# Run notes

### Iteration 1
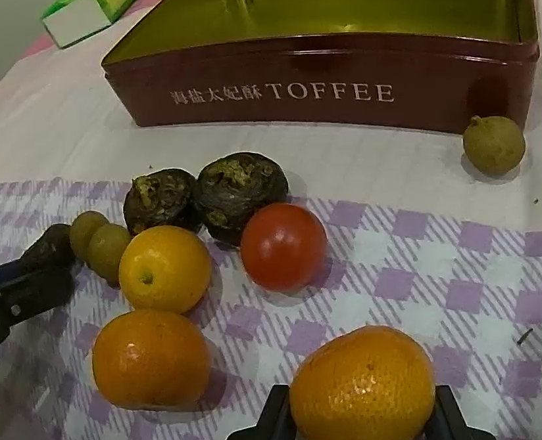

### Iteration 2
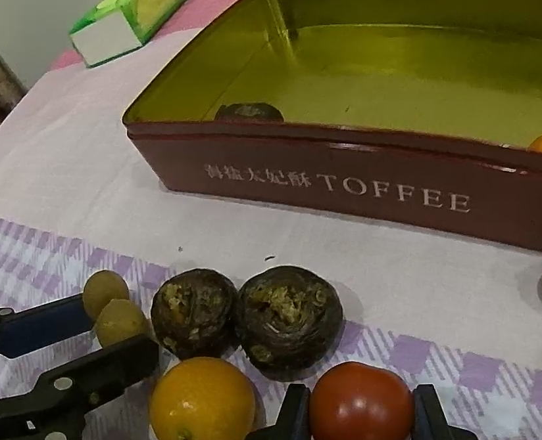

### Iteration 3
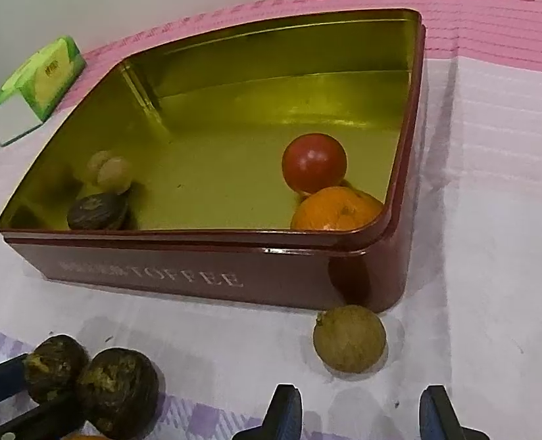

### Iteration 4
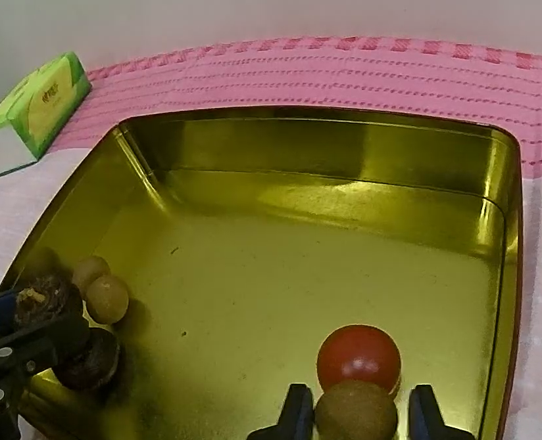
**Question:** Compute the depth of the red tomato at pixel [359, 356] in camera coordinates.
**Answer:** 0.129 metres

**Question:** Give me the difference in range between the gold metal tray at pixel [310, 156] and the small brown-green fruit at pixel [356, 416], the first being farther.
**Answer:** 0.118 metres

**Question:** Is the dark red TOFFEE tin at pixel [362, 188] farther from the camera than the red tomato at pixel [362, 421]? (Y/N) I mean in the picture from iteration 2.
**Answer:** Y

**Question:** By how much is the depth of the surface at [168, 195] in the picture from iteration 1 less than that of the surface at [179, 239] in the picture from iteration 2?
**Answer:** 0.030 metres

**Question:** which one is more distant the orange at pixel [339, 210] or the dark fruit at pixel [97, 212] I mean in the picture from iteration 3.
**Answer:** the dark fruit

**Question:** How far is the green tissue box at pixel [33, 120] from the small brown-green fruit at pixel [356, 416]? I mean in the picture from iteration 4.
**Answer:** 0.427 metres

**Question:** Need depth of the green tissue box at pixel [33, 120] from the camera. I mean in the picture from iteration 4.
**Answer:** 0.375 metres

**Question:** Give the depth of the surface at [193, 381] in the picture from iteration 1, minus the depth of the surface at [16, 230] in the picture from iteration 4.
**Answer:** -0.190 metres

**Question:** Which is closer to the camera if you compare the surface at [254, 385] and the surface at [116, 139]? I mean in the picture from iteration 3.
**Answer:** the surface at [254, 385]

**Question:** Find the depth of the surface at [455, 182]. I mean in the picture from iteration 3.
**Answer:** 0.181 metres

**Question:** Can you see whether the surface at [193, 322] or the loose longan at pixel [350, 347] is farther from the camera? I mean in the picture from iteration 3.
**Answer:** the surface at [193, 322]

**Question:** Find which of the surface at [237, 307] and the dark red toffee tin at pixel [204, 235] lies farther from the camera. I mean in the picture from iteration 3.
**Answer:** the surface at [237, 307]

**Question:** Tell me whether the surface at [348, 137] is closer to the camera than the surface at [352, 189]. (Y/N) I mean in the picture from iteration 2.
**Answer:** Y

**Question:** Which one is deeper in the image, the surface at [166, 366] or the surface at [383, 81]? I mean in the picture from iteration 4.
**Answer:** the surface at [383, 81]

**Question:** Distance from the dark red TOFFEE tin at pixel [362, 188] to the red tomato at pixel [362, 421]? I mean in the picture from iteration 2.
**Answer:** 0.091 metres

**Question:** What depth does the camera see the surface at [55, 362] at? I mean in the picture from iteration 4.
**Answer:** 0.149 metres

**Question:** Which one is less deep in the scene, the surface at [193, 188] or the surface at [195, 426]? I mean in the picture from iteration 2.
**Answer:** the surface at [195, 426]

